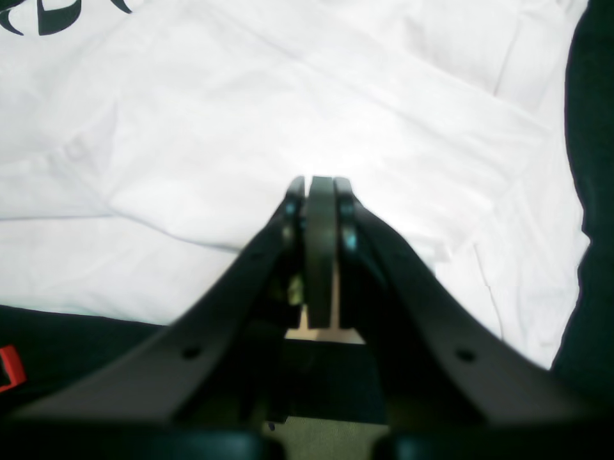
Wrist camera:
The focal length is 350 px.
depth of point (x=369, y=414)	21.2 centimetres
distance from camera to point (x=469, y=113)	18.2 centimetres
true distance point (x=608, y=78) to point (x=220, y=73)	20.6 centimetres
